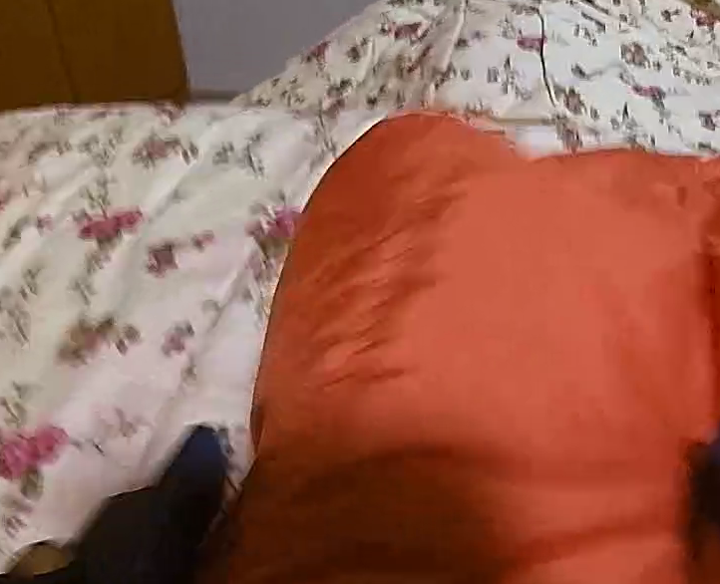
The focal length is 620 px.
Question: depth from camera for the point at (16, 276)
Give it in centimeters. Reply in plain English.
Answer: From where the picture was taken, the point at (16, 276) is about 25.0 cm away.

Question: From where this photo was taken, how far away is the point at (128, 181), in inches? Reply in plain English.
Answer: In this image, the depth of the point at (128, 181) is roughly 11.3 in.

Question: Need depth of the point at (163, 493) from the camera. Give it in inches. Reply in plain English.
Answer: Measured from the camera, the point at (163, 493) is 3.7 in away.

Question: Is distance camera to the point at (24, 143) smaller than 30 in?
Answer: yep

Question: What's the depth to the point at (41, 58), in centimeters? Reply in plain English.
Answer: The estimated depth of the point at (41, 58) from the camera is 110.0 cm.

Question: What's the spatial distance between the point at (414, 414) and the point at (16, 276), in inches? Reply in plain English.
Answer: Measured in 3D, the distance from the point at (414, 414) to the point at (16, 276) is 8.8 in.

